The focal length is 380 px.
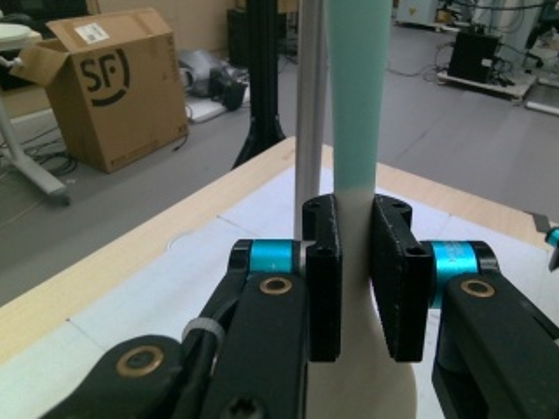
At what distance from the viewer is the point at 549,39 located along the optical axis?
3464mm

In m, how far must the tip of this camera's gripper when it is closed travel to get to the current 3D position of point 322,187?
0.464

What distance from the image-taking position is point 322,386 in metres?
0.095

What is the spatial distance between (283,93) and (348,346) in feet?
9.472

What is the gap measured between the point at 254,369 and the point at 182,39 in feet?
10.572

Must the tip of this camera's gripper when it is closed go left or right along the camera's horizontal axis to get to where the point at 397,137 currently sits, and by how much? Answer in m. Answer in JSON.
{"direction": "right", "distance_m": 0.681}

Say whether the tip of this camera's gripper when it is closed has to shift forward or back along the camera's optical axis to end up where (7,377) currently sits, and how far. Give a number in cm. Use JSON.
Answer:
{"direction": "forward", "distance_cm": 22.5}

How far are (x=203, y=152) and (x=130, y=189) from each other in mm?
432

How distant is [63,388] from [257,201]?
306mm

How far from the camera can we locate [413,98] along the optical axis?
2.729m

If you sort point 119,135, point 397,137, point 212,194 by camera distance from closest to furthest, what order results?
point 212,194 → point 119,135 → point 397,137

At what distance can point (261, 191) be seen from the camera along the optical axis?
564mm

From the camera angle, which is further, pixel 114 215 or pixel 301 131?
pixel 114 215

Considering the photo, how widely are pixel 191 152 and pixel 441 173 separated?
1282mm

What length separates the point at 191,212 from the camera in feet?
1.768

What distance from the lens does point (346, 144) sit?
8.7 cm

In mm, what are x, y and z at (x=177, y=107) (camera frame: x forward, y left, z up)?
(2024, 524, 530)

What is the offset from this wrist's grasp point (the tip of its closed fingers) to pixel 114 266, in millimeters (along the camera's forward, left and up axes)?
(340, 208, -57)

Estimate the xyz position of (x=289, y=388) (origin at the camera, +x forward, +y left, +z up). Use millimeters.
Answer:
(48, -1, -23)

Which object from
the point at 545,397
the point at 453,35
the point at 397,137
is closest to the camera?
the point at 545,397

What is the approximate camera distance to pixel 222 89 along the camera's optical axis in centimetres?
238.6

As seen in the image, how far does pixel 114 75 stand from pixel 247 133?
748mm

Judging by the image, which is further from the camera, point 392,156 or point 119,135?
point 392,156

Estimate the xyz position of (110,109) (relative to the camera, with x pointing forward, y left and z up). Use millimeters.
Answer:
(1715, 725, 435)

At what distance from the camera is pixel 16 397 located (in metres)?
0.323

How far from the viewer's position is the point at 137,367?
0.055 m

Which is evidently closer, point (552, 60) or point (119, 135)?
point (119, 135)
